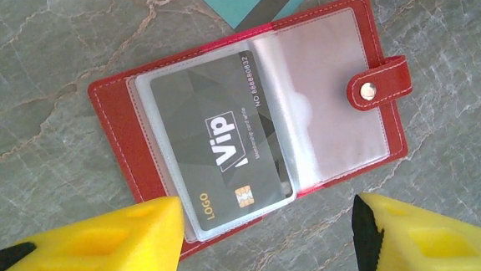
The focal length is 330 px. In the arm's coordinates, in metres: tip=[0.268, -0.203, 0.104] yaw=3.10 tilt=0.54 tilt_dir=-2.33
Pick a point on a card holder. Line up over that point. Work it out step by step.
Card holder: at (113, 139)
Where the gripper would land: (210, 149)
Error right in the picture: about -0.046 m
Error up in the picture: about 0.008 m
Picture right, in the arm's axes = (cos(yaw), sin(yaw)) = (cos(3.10), sin(3.10)) = (-0.999, 0.042)
Picture up, in the arm's axes = (-sin(yaw), cos(yaw)) = (-0.042, -0.999)
Move = error right * picture right + error up * picture up = -0.046 * (-0.999, 0.042) + 0.008 * (-0.042, -0.999) = (0.046, -0.010) m
Target = tip + move = (0.268, -0.203) + (0.046, -0.010) = (0.314, -0.213) m
Distance to move = sqrt(0.046^2 + (-0.010)^2) = 0.047 m
Lined up before the move (within 0.02 m)? 0.047 >= 0.02, so no
